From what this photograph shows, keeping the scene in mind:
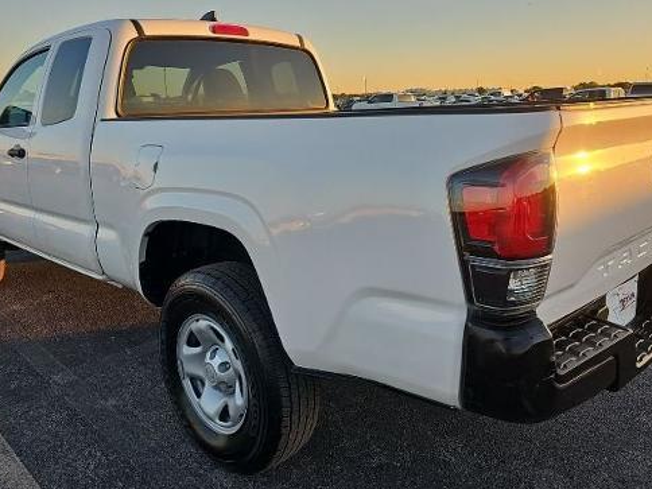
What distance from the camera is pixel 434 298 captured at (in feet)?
5.93

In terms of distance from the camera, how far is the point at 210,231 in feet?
9.10

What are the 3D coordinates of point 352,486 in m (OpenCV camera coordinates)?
(0.10, 0.97, 2.50)

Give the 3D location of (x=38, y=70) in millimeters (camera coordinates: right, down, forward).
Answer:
(-1928, -1165, 4035)

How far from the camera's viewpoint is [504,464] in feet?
8.67

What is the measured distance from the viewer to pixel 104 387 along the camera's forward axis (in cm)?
338

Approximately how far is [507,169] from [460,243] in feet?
0.79

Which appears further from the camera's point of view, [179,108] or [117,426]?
[179,108]

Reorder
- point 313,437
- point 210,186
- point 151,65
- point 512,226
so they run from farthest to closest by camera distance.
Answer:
point 151,65 > point 313,437 > point 210,186 > point 512,226

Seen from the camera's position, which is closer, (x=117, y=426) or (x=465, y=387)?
(x=465, y=387)

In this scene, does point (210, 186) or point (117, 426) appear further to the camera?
point (117, 426)

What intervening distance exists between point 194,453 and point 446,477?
110 centimetres

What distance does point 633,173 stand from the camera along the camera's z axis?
2.14m

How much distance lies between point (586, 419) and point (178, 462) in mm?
1907

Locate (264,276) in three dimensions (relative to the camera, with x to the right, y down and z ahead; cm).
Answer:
(-23, 12, 228)

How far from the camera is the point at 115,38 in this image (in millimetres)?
3308

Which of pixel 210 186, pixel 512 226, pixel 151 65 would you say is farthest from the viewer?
pixel 151 65

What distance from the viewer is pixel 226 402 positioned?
2.63 m

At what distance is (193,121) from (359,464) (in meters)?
1.62

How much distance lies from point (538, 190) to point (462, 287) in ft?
1.11

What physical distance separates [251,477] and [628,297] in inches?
66.1

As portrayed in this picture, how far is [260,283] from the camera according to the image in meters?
2.38

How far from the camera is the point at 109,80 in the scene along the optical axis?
3252 millimetres
